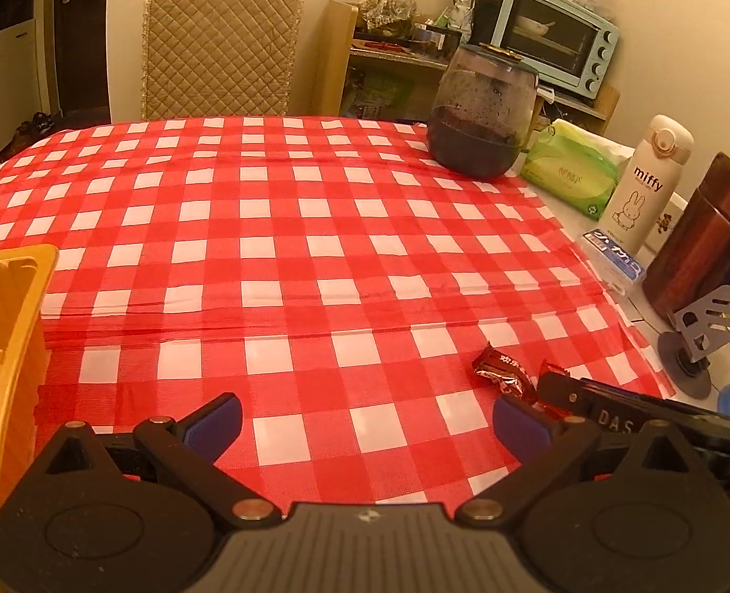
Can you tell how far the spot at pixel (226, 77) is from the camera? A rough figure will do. 0.90 metres
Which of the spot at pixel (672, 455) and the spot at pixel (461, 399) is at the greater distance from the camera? the spot at pixel (461, 399)
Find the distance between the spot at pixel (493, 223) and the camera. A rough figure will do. 0.40 metres
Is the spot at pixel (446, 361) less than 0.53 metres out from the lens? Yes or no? yes
